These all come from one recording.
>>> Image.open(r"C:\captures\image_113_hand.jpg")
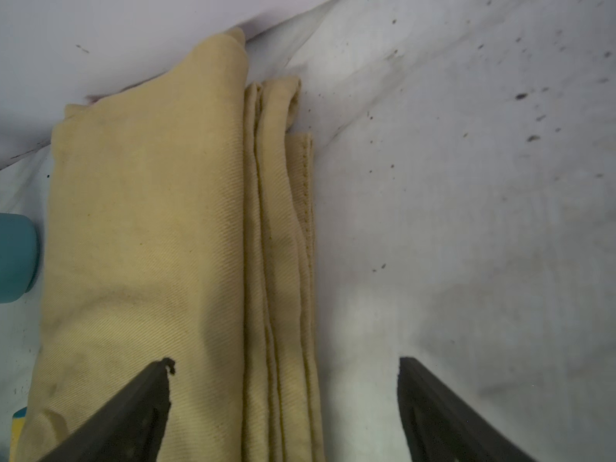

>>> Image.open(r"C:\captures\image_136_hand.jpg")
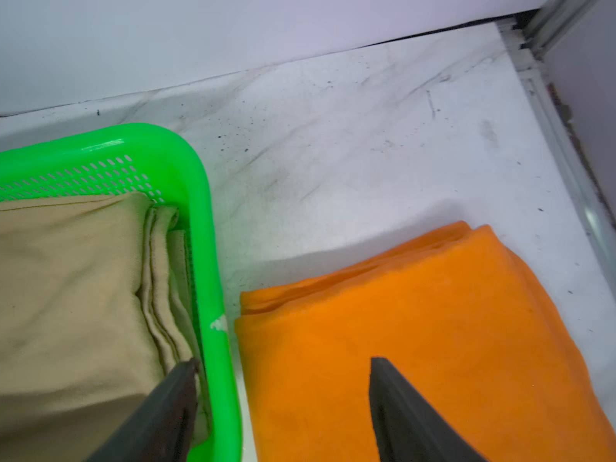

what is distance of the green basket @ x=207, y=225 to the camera 7.2 inches
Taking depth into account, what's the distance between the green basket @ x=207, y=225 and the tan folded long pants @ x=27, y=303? 7.5 inches
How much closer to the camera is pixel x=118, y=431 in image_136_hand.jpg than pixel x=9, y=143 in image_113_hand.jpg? 9.4 inches
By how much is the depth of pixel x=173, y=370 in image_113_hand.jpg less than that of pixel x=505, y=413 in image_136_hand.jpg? 3.8 inches
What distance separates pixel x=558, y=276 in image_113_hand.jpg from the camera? 3.9 inches
